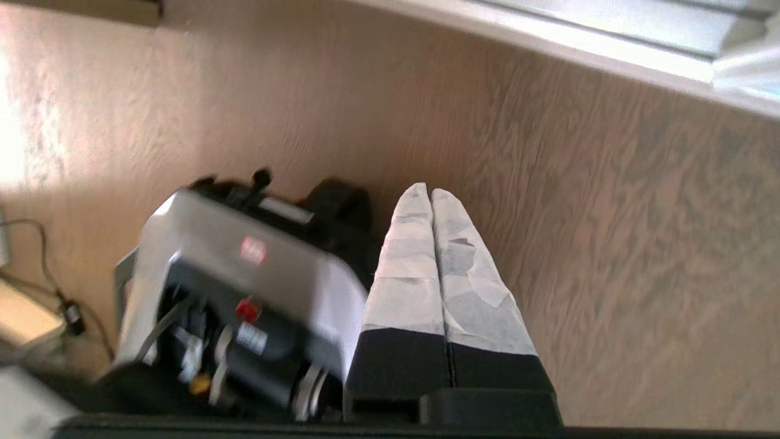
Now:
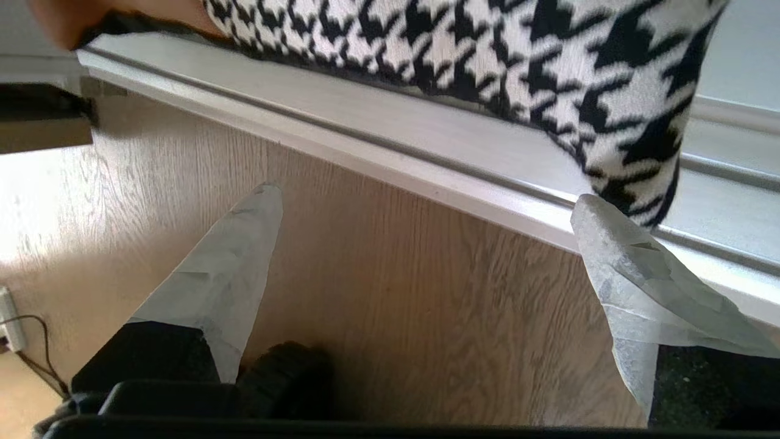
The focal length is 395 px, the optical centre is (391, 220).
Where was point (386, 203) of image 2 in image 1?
[431, 61]
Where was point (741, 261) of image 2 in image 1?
[655, 46]
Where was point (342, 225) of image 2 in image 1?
[394, 82]
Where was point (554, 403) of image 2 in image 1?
[541, 199]
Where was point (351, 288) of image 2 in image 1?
[396, 133]
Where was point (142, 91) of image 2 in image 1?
out of view
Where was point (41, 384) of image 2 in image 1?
[21, 305]
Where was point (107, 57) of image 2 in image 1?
out of view
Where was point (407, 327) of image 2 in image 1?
[438, 158]
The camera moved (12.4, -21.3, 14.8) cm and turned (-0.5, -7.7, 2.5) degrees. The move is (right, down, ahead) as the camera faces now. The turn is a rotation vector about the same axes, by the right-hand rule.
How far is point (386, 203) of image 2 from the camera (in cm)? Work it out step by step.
Same point in image 1: (431, 61)
Lens distortion: small
Without the rotation = (431, 61) rotated by (0.5, 7.7, -2.5) degrees = (479, 51)
Disparity in y = 51 − 203 = -152 px
Pixels from centre = 51 − 220 = -169 px
Depth = (focal length × move down − pixels from centre × move ahead) / disparity = (395 × (-21.3) − (-169) × 14.8) / (-152) = (-8413.5 − (-2501.2)) / (-152) = -5912.3 / (-152) = 38.9 cm
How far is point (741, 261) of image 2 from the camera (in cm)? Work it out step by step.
Same point in image 1: (655, 46)
Lens distortion: small
Without the rotation = (655, 46) rotated by (0.5, 7.7, -2.5) degrees = (732, 9)
Disparity in y = 9 − 261 = -252 px
Pixels from centre = 9 − 220 = -211 px
Depth = (focal length × move down − pixels from centre × move ahead) / disparity = (395 × (-21.3) − (-211) × 14.8) / (-252) = (-8413.5 − (-3122.8)) / (-252) = -5290.7 / (-252) = 21.0 cm
